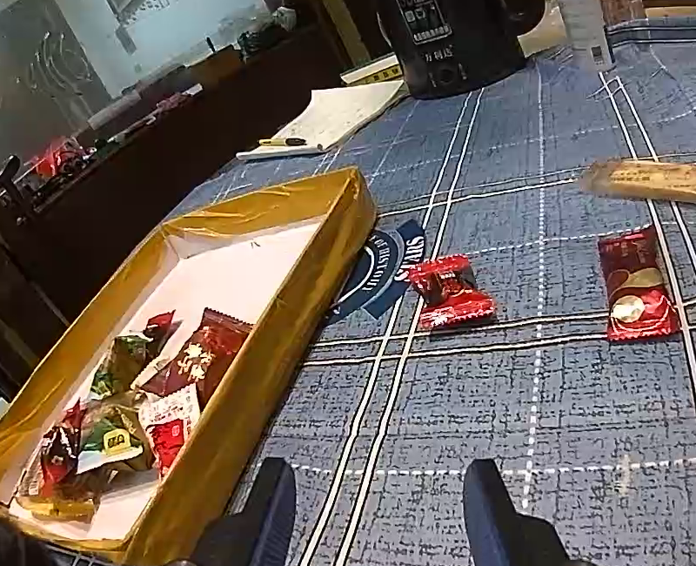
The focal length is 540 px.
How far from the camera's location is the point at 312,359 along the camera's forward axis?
298 mm

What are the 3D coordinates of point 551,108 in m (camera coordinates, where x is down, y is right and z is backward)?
(-0.166, 0.186, -0.455)

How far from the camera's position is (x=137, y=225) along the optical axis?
141.0cm

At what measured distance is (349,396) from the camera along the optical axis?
0.261 metres

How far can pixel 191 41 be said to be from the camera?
63.40 inches

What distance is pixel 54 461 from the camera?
0.850ft

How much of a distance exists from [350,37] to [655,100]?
1614 mm

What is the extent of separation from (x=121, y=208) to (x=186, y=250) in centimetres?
100.5

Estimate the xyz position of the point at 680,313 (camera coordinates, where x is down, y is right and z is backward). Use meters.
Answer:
(0.011, 0.150, -0.209)

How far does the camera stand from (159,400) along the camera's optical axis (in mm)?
281

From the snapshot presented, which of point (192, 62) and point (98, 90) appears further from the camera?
point (192, 62)

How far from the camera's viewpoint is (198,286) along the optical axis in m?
0.444

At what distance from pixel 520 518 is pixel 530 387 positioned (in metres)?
0.132

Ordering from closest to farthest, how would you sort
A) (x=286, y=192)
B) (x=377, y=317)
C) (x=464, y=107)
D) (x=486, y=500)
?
(x=486, y=500) < (x=377, y=317) < (x=286, y=192) < (x=464, y=107)

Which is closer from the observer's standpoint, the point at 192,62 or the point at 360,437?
the point at 360,437

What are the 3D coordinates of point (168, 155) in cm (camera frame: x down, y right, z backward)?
(-36.9, -51.2, -144.2)

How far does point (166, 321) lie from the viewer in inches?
15.47

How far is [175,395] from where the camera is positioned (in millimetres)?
280

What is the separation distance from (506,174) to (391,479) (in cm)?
25.3

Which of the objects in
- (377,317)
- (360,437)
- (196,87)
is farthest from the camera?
(196,87)

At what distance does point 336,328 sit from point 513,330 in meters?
0.107

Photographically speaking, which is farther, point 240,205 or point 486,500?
point 240,205

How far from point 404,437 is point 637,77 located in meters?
0.426
